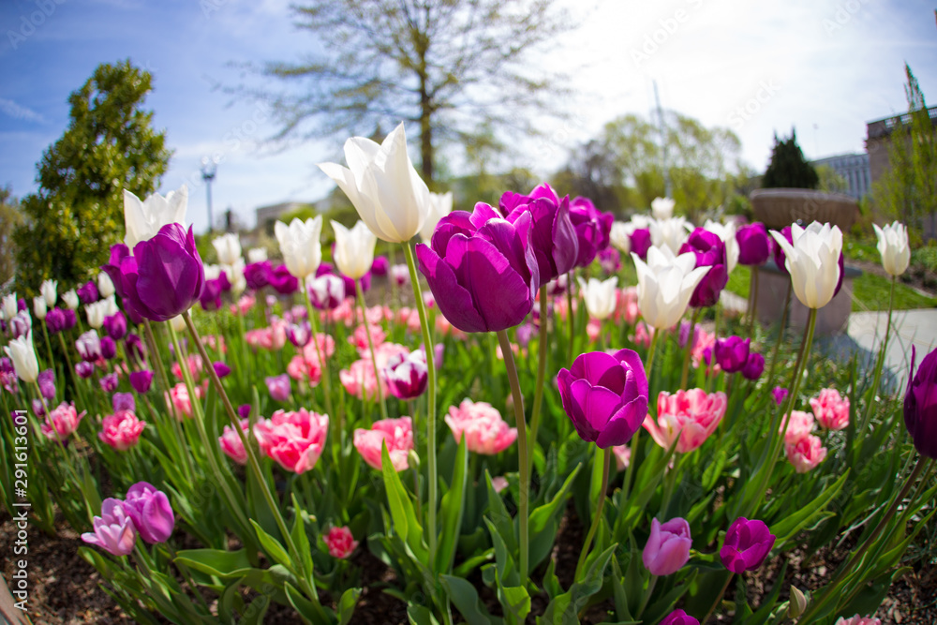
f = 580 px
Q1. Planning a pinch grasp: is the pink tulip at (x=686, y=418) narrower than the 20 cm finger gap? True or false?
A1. True.

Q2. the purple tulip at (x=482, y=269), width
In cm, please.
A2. roughly 6.5 cm

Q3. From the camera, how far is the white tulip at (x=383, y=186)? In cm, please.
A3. Roughly 40.9 cm.

